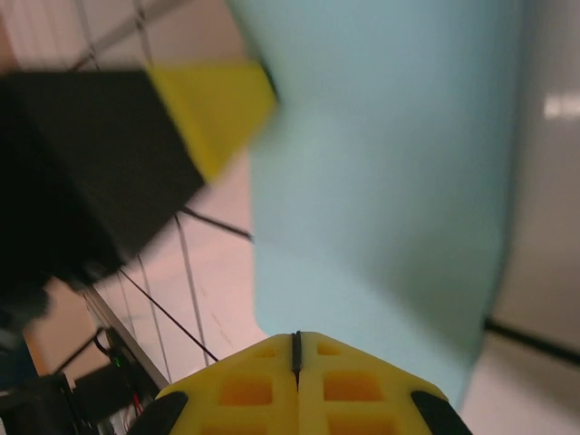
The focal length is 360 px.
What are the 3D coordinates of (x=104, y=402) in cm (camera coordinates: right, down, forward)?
(-22.2, 21.8, 42.5)

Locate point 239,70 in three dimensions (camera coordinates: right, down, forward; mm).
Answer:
(-15, -45, 107)

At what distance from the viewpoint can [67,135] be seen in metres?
0.085

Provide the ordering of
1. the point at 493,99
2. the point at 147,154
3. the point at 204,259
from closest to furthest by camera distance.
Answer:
1. the point at 493,99
2. the point at 147,154
3. the point at 204,259

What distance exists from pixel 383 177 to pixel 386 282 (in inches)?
1.25

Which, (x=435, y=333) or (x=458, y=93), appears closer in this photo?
(x=458, y=93)

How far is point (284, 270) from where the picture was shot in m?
0.146

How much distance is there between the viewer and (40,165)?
0.089 meters

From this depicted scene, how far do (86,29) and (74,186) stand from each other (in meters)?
0.222

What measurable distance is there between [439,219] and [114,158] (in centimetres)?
8.3

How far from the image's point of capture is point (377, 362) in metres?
0.073

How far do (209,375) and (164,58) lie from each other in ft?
0.518

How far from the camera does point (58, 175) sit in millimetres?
89

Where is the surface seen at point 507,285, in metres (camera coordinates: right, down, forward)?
(0.049, 0.015, 0.080)

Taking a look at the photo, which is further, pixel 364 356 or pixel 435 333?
pixel 435 333

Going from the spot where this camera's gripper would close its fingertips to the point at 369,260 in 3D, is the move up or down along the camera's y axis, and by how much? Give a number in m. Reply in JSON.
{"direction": "up", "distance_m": 0.022}

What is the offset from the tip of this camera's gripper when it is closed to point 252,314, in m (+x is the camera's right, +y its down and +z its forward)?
(-0.021, 0.011, 0.084)

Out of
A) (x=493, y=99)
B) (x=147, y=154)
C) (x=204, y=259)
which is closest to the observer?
(x=493, y=99)

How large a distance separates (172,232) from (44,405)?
1.027 ft

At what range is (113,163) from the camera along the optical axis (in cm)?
9.0

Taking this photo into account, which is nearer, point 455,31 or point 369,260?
point 455,31

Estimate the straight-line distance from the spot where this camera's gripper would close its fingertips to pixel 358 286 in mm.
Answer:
33

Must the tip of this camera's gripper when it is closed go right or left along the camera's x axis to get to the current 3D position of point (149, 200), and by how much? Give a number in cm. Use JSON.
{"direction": "left", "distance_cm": 4.0}

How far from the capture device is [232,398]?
0.235 feet

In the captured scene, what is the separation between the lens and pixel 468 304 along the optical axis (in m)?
0.088

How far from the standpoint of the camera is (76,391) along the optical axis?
42.1cm
